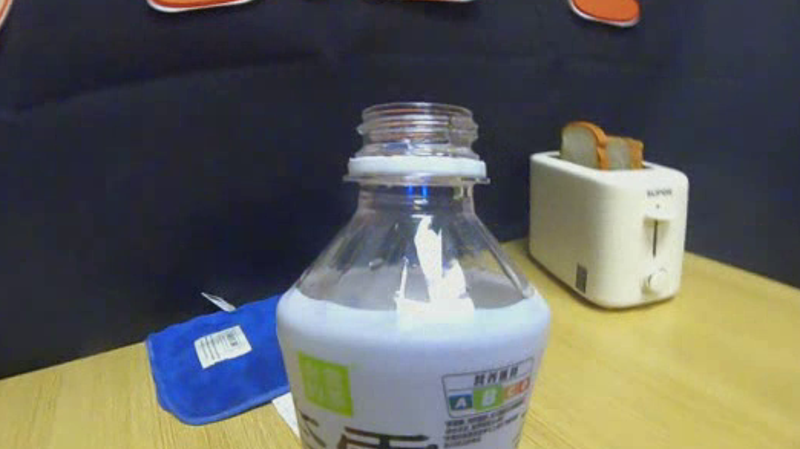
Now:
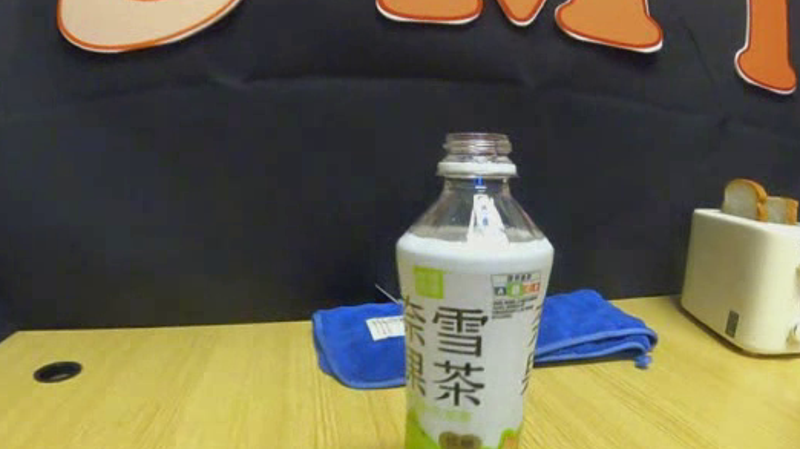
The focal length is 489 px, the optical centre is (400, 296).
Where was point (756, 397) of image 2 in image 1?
[609, 365]
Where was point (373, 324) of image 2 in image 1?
[201, 346]
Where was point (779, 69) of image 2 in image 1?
[619, 1]
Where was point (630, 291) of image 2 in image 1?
hidden
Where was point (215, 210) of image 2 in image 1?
[21, 253]
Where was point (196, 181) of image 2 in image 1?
out of view
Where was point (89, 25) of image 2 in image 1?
out of view
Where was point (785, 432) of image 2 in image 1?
[645, 412]
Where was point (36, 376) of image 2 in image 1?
out of view
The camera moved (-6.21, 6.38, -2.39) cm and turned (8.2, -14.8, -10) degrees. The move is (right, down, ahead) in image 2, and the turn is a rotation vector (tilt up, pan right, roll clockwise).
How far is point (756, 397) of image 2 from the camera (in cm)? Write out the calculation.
In image 1: (609, 365)
Lens distortion: too large to triangulate
Depth ≈ 35.2 cm
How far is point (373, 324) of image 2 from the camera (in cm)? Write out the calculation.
In image 1: (201, 346)
Lens distortion: too large to triangulate
Depth ≈ 51.1 cm
